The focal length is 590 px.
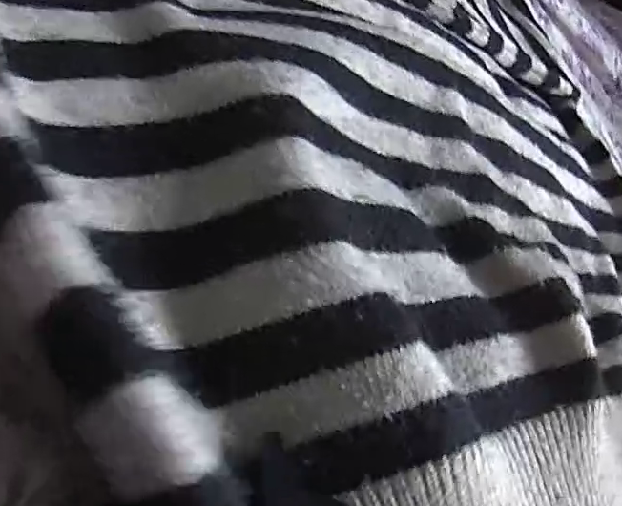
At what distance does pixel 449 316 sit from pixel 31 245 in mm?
109

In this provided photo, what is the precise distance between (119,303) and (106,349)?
0.011m

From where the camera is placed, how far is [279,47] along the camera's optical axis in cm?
16.9

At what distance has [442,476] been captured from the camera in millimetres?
123

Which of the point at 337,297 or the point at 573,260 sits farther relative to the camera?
the point at 573,260

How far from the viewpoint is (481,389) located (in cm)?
15.0

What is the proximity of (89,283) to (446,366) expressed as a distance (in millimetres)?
91

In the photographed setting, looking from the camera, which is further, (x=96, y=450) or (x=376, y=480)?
(x=376, y=480)

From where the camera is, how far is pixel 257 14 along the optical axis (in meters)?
0.187

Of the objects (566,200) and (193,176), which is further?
(566,200)

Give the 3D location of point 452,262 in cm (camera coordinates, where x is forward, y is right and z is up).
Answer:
(17.8, 4.4, -0.2)

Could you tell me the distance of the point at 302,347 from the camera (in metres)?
0.121

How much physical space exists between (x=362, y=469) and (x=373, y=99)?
0.127 meters

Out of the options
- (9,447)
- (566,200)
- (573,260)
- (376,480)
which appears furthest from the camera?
(566,200)

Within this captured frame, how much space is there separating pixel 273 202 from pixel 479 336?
72mm

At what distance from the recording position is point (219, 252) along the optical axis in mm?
127

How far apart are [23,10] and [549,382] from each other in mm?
183

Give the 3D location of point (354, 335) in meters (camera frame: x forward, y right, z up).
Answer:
(0.125, 0.009, -0.017)

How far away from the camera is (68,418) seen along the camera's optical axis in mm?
90

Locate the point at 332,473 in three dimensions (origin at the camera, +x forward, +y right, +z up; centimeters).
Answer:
(11.3, 0.5, -4.4)

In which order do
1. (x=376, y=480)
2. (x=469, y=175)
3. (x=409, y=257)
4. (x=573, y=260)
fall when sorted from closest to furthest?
1. (x=376, y=480)
2. (x=409, y=257)
3. (x=469, y=175)
4. (x=573, y=260)

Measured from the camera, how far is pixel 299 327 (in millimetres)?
123

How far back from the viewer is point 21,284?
0.090 meters
